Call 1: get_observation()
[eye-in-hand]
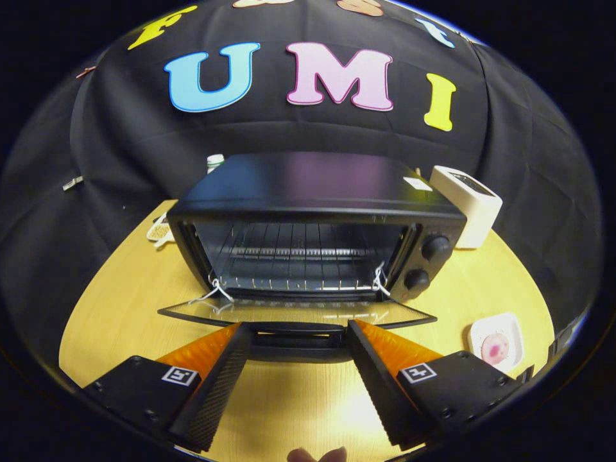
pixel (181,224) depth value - 19.6 cm
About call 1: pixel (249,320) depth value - 27.5 cm
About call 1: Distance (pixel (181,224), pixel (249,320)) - 18.6 cm
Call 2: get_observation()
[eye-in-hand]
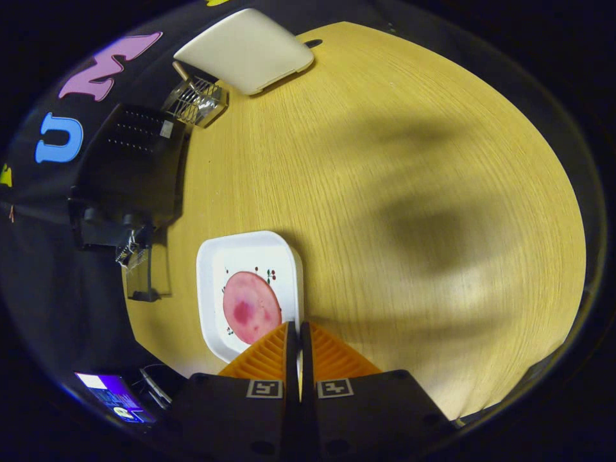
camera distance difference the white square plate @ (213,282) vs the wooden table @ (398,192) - 7.6 cm
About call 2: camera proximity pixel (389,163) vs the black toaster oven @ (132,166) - pixel (389,163)
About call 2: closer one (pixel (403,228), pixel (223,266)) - pixel (403,228)
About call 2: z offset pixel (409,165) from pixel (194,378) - 8.7 cm
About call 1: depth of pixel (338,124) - 63.1 cm
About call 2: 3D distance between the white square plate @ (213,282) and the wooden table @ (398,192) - 22.1 cm
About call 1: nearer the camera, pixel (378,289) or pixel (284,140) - pixel (378,289)
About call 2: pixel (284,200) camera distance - 19.9 cm
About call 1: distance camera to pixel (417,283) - 25.2 cm
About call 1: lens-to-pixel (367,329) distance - 12.3 cm
